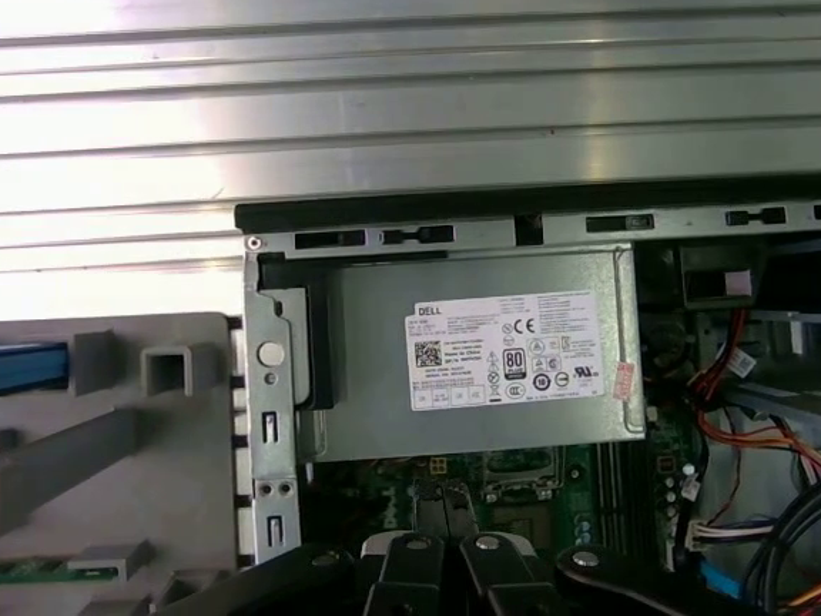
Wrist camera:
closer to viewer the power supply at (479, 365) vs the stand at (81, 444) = power supply
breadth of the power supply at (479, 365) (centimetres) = 7.7
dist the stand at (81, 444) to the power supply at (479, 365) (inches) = 9.0
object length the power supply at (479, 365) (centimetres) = 12.1
